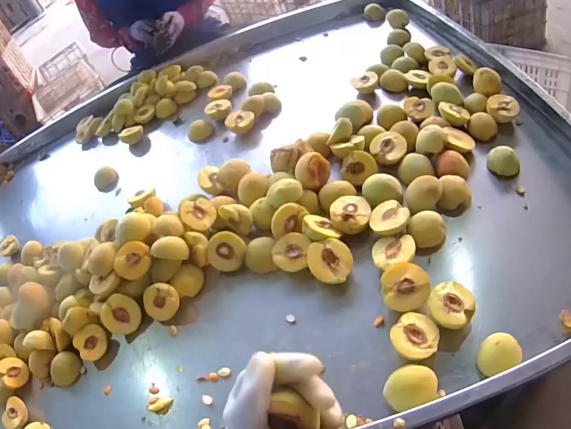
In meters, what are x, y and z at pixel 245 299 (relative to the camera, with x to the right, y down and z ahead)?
(-0.057, 0.122, 0.586)

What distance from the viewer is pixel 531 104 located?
25.45 inches

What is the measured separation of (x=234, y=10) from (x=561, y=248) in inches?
74.05

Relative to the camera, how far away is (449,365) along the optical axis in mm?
452

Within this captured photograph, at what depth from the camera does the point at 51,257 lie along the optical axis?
0.681 meters

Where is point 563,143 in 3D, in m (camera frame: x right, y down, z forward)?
(0.480, -0.139, 0.592)

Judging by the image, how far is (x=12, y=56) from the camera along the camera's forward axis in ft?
5.826

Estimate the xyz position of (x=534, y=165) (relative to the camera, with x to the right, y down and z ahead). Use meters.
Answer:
(0.414, -0.094, 0.597)

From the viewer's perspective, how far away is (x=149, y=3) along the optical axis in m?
1.073

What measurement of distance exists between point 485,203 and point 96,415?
0.667m

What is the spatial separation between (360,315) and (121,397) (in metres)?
0.363

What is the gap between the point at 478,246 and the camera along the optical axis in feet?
1.750

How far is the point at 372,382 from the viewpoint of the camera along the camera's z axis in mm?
461

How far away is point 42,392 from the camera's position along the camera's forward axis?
561 mm

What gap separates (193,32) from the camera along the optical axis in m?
1.168
